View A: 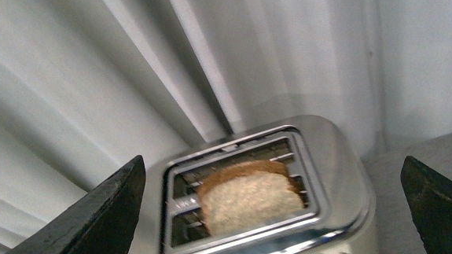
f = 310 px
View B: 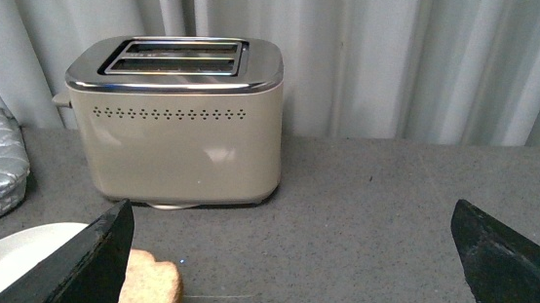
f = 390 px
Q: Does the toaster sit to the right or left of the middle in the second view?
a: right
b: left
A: b
